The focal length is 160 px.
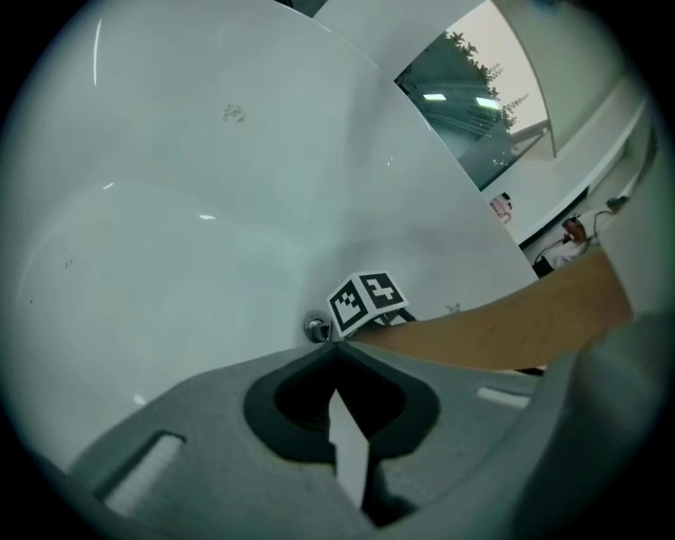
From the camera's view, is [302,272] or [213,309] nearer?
[213,309]

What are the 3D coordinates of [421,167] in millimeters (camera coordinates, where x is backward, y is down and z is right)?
(-279, -212, 179)

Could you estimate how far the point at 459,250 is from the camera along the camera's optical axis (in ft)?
1.017

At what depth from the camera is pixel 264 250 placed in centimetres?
34.3

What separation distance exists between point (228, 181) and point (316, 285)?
12.05 inches

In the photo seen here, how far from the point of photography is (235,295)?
305mm

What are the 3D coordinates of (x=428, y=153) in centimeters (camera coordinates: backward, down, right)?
(-26.1, -23.8, 19.2)

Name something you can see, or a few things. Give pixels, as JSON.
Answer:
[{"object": "window", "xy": [474, 104]}, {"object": "stopper", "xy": [316, 330]}]

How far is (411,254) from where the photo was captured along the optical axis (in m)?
0.356

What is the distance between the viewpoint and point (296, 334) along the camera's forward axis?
36.1cm

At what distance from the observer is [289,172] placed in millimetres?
277

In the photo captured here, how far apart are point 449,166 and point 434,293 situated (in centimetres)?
29.1

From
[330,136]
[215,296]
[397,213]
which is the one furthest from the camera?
[397,213]

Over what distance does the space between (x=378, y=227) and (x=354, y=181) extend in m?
0.116

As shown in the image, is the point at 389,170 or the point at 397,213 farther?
the point at 397,213

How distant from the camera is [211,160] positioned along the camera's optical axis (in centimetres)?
22.1

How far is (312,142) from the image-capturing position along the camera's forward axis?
0.245 metres

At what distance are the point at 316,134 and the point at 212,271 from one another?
0.336 meters
